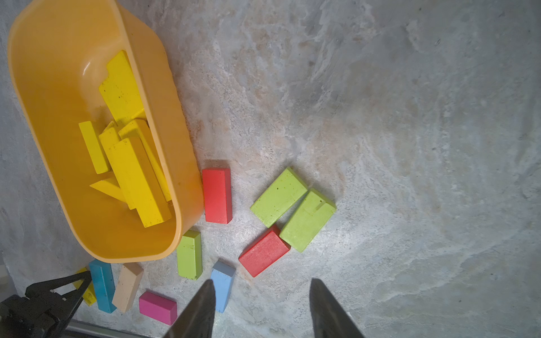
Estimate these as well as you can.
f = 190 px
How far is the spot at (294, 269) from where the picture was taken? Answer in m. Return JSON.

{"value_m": 0.228}

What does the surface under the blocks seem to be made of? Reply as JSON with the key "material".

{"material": "concrete"}

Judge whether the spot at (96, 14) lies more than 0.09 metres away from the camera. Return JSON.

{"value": true}

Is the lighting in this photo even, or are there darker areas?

Darker towards the corners

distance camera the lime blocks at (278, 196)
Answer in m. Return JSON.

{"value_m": 0.198}

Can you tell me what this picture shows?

Seen from above, an orange-yellow bin holding yellow blocks sits on a mottled grey surface with red, green, blue, pink and tan blocks scattered near it, while dark gripper fingers show at the bottom edge and another black gripper is at the lower left.

